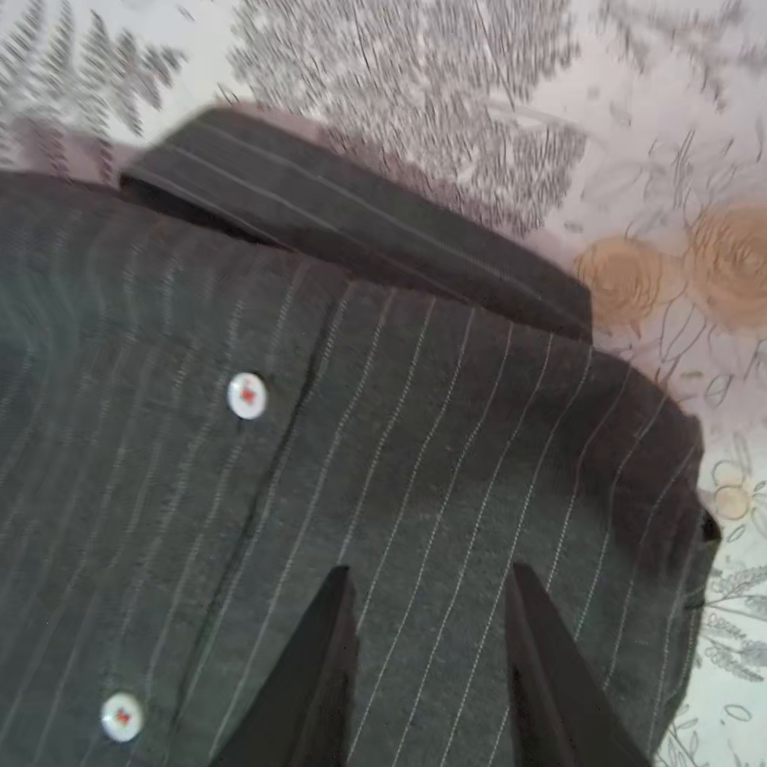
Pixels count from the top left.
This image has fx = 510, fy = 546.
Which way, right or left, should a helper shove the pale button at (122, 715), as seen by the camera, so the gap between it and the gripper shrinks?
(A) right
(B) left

A

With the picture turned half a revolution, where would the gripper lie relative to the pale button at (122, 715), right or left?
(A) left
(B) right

A

